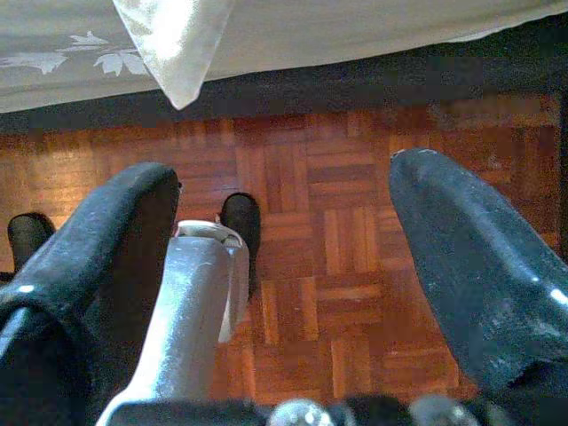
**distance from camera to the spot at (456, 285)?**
6.9 cm, roughly.

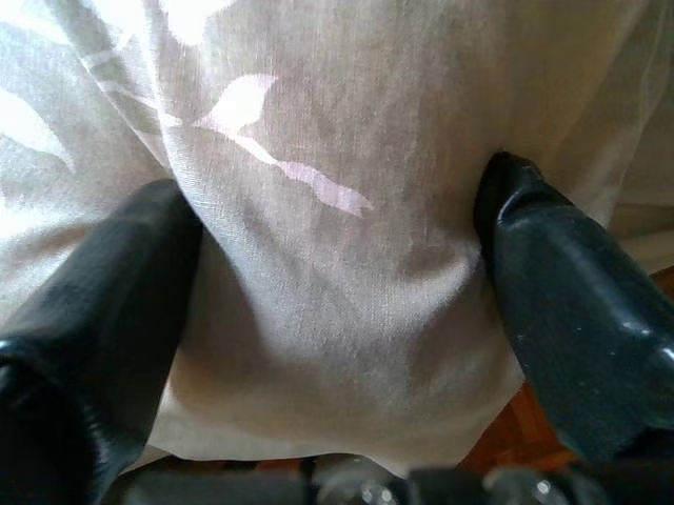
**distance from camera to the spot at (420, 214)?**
7.6 cm, roughly.

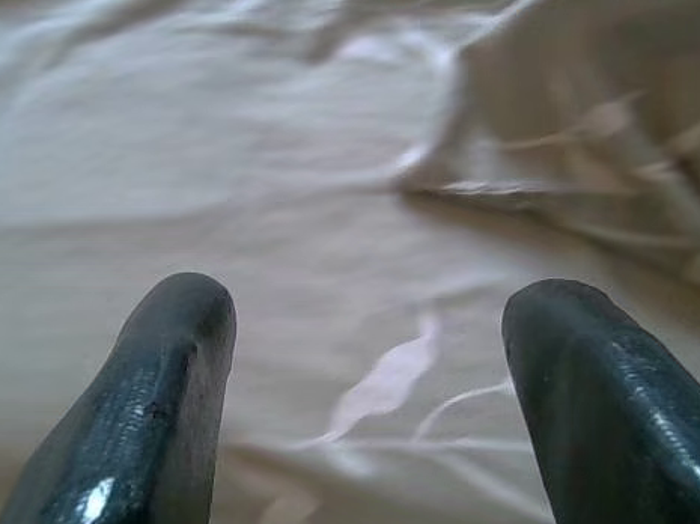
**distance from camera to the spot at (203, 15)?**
30.8 cm, roughly.

